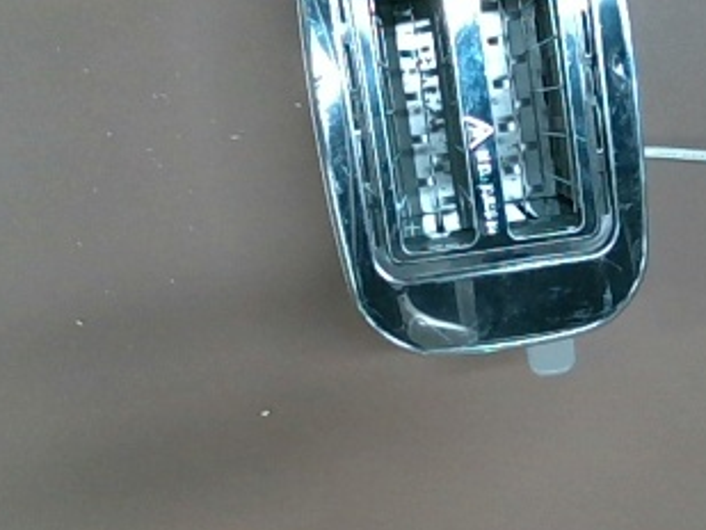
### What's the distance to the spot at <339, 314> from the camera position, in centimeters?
62.6 centimeters

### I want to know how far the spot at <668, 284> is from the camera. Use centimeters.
60.4 centimeters

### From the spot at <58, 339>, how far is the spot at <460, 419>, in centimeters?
29.1 centimeters

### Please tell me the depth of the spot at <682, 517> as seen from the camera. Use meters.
0.630 meters

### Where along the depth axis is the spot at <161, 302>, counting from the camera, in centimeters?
63.4 centimeters

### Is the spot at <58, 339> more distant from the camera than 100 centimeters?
No

